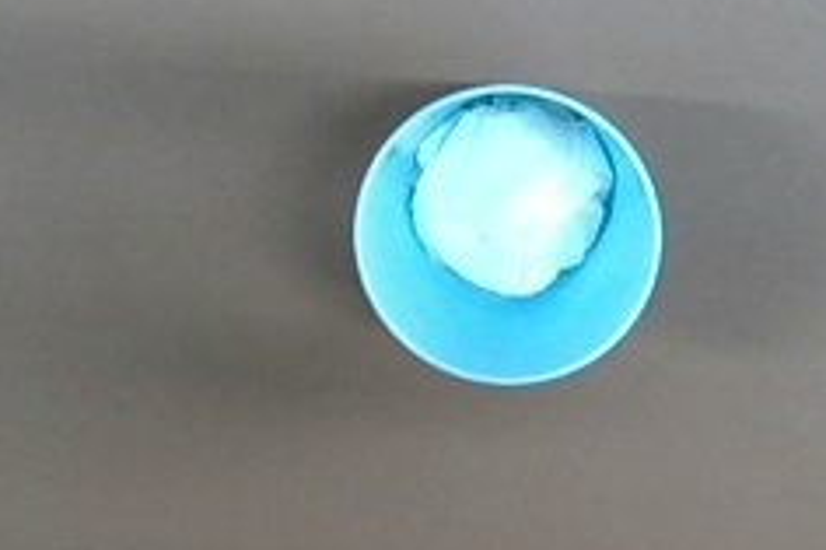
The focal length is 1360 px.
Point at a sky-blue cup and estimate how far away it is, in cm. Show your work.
Location: (477, 338)
Edges: (355, 234), (659, 234)
Size in the image = 659 - 355 = 304 px
Physical size ≈ 8.0 cm
Depth = focal length × physical size / size in the image = 1360 × 8.0 / 304 = 35.8 cm
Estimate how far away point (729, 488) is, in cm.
43.1
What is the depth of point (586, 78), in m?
0.401
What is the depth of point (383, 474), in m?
0.436
